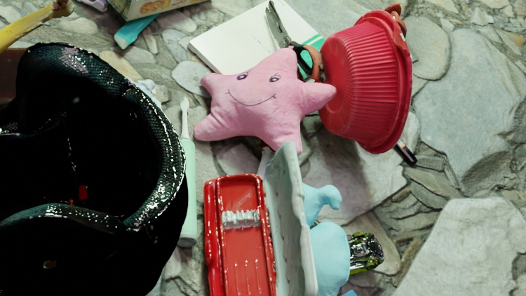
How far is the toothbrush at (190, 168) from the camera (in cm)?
81.9
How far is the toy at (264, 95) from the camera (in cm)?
86.4
